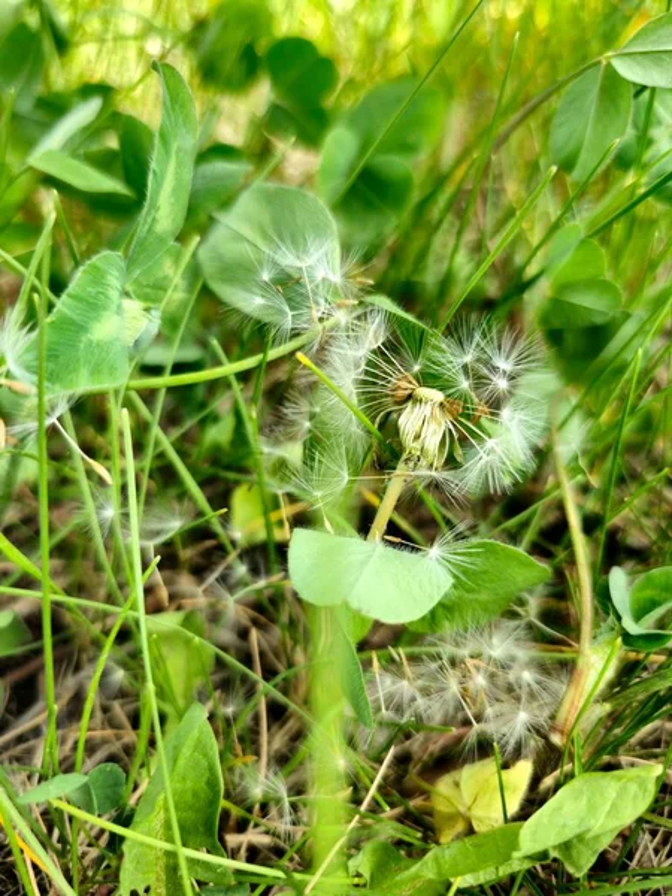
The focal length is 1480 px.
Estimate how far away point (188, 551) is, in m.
0.28
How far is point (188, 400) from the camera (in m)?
0.29
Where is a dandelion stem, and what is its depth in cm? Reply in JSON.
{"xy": [583, 602], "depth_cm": 25.6}
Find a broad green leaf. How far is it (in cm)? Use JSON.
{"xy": [166, 173], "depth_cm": 24.7}
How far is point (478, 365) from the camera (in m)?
0.26
